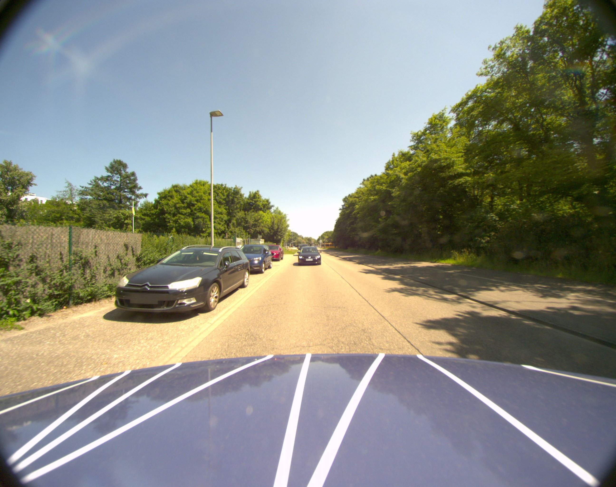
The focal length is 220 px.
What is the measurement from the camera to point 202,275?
5.02m

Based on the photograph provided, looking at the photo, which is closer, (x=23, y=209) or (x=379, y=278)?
(x=379, y=278)

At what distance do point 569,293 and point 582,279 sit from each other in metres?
2.21

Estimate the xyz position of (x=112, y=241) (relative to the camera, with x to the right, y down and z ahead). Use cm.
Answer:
(-525, -11, 575)

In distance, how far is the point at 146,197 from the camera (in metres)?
47.7

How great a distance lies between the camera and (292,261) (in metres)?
22.7

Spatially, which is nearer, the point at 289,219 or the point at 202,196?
the point at 202,196

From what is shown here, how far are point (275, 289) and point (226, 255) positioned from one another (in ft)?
7.94

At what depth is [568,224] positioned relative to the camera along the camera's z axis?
10.3 meters

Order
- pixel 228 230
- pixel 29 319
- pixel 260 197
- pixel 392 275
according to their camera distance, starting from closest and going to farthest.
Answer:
1. pixel 29 319
2. pixel 392 275
3. pixel 228 230
4. pixel 260 197

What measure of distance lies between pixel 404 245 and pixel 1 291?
96.3ft

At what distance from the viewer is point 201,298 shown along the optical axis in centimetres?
456

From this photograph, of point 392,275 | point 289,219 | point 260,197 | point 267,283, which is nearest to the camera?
point 267,283

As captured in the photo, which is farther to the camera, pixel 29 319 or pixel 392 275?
pixel 392 275

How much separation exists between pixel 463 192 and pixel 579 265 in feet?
34.6

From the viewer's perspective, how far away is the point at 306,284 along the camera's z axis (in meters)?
8.78

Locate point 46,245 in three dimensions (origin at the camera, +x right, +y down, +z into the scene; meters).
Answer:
(-5.24, -0.01, 4.31)

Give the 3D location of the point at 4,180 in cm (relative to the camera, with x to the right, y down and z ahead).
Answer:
(-7070, -1509, 5018)

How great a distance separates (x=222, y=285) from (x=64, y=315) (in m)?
3.19

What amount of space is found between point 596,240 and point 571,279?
3.93m

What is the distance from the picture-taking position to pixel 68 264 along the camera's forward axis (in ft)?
15.3

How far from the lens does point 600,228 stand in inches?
359

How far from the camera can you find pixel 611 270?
886 centimetres
